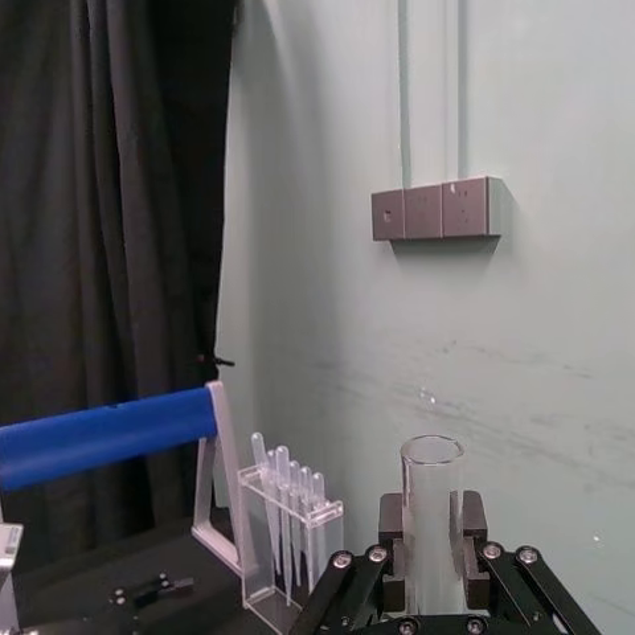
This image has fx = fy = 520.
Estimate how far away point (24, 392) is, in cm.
117.9
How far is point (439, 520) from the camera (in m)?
0.145
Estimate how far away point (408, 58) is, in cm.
93.5
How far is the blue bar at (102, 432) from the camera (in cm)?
66.9
